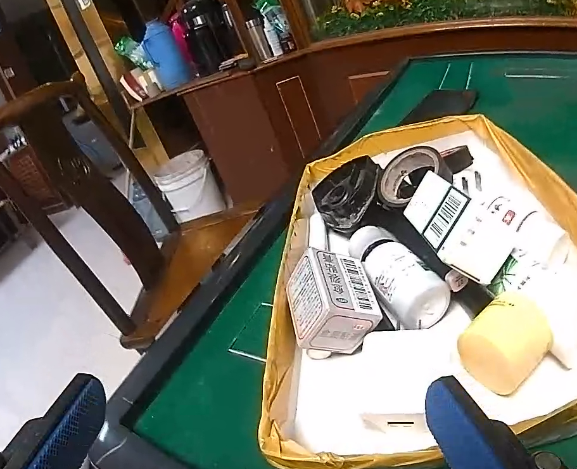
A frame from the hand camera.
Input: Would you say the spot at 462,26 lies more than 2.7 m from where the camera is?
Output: Nope.
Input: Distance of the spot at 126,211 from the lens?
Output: About 81.3 cm.
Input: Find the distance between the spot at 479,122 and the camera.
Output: About 32.3 cm.
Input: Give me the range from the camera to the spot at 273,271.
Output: About 30.5 cm.
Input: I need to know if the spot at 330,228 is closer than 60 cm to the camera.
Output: Yep.
